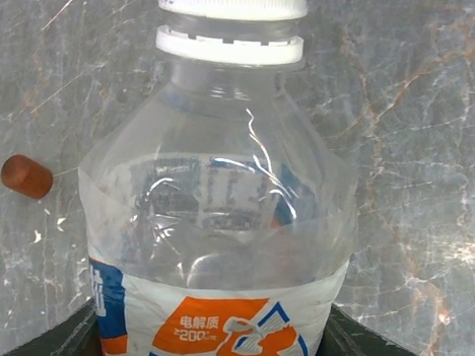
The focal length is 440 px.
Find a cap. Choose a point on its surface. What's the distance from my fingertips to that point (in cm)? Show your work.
Where the fingertips would meet: at (211, 297), depth ≈ 14.9 cm
Cap: at (25, 175), depth ≈ 34.6 cm
Forward = object depth − fingertip depth = 34.6 − 14.9 = 19.7 cm
Right of the fingertips ≈ -15.0 cm
Down from the fingertips ≈ -7.2 cm
Distance = √(forward² + right² + down²) = √(19.7² + (-15.0)² + (-7.2)²) = 25.8 cm
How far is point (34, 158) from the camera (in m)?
0.384
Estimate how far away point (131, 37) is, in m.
0.380
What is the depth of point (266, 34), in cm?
7.9
